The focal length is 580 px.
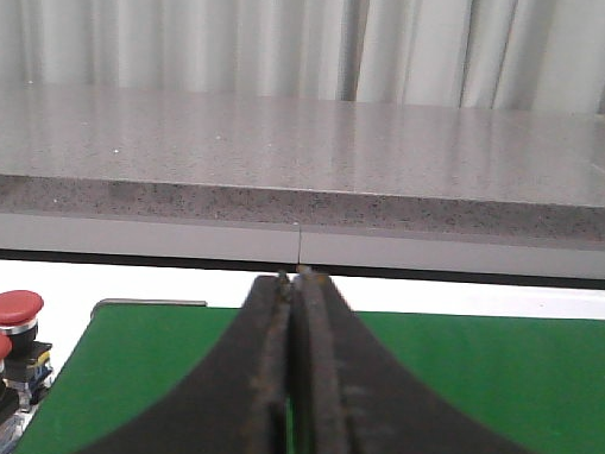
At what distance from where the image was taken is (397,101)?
3.499ft

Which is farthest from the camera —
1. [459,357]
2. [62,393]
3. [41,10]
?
[41,10]

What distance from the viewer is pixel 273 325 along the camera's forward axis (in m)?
0.102

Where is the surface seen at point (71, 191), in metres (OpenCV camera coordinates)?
(-0.239, -0.036, 0.600)

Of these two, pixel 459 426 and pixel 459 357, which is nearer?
pixel 459 426

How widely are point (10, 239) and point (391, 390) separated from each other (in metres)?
0.642

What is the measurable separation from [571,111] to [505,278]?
1.854 ft

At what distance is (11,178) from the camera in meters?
0.593

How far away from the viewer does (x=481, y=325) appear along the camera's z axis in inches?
16.63

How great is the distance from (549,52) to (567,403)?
2.717 ft

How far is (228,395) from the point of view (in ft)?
0.247

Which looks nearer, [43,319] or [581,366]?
[581,366]

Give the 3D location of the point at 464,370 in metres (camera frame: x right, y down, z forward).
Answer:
(0.099, 0.087, 0.371)

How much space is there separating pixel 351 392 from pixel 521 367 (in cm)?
33.5

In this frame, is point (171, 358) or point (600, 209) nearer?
point (171, 358)

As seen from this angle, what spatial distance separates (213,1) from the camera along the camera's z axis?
3.185 feet

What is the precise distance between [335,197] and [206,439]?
542mm

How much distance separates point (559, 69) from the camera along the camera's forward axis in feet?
3.379

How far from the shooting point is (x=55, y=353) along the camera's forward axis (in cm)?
47.9

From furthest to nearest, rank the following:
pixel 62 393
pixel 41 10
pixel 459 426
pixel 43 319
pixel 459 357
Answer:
pixel 41 10 > pixel 43 319 > pixel 459 357 > pixel 62 393 > pixel 459 426

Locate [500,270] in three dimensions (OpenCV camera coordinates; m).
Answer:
(0.217, 0.047, 0.651)

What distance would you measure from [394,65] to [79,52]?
0.563 m

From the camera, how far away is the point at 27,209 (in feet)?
2.005
